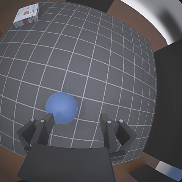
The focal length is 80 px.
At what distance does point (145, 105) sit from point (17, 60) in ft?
1.561

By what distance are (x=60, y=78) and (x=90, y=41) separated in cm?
15.2

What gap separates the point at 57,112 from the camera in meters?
0.125

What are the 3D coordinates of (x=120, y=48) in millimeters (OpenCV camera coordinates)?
(116, -157, 271)

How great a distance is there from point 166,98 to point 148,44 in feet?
1.076

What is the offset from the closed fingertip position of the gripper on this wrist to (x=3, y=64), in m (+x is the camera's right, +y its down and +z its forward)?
(-0.240, -0.124, 0.024)

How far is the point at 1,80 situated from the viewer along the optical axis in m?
0.134

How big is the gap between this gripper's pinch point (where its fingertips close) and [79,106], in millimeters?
93

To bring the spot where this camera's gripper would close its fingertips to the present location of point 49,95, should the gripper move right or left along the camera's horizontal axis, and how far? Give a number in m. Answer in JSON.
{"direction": "left", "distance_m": 0.079}

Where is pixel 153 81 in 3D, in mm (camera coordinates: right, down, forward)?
(313, -47, 328)

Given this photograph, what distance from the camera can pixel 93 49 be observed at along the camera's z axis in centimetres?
23.2

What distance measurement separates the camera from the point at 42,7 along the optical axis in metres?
0.185

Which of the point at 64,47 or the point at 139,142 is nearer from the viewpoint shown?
the point at 64,47

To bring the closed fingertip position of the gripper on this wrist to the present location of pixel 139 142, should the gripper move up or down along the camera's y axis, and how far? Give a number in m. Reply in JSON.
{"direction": "down", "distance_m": 0.185}

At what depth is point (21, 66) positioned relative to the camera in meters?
0.160

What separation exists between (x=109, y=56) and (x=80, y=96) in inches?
6.27

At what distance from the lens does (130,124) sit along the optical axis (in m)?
0.255

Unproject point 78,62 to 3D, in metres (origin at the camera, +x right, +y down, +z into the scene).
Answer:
(-0.033, -0.078, 0.213)

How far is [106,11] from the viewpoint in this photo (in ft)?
3.755

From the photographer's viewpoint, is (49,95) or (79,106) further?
(79,106)

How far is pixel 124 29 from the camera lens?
0.995 feet

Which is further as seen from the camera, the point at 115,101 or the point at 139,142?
the point at 139,142

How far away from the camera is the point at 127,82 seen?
263 millimetres

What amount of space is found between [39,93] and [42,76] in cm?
4.5

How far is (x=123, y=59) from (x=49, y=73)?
0.811 feet
